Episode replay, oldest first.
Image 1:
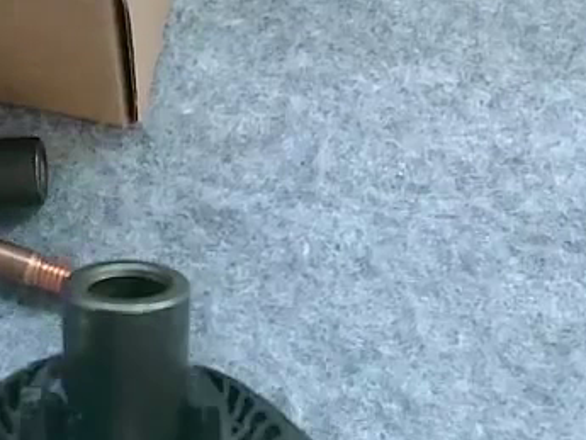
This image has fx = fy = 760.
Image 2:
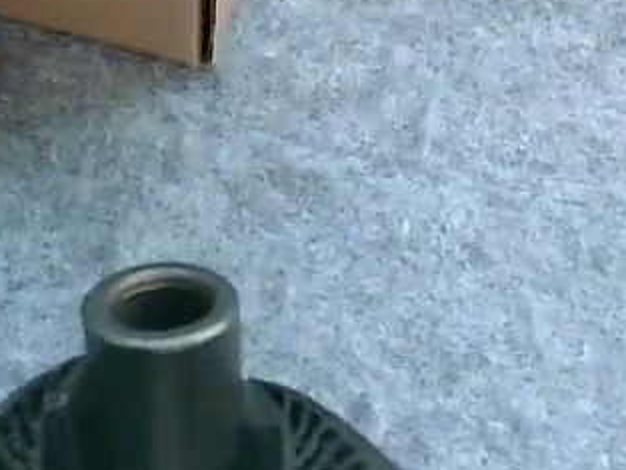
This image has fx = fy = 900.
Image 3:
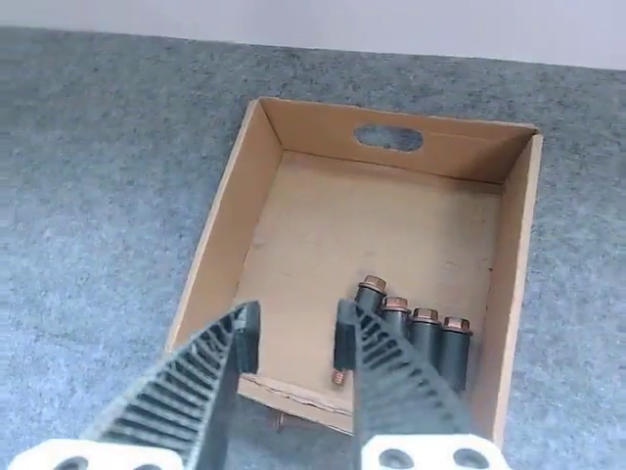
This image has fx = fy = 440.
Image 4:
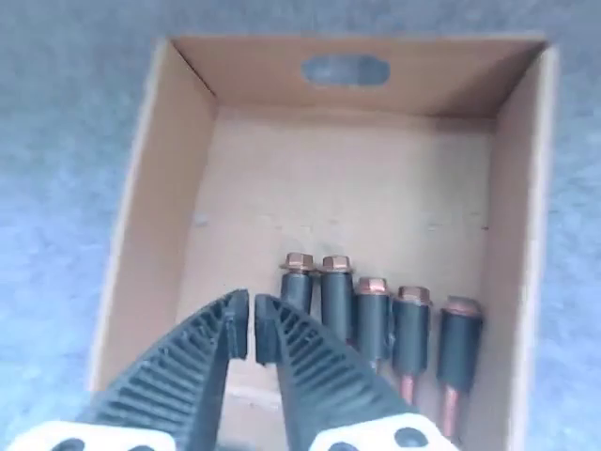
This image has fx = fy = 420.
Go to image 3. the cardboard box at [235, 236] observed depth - 32.3 cm
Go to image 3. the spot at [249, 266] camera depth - 34.5 cm
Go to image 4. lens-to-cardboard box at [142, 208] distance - 23.2 cm
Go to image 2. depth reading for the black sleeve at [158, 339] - 10.3 cm
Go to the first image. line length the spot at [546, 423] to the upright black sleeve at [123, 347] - 13.0 cm
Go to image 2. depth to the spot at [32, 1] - 19.0 cm
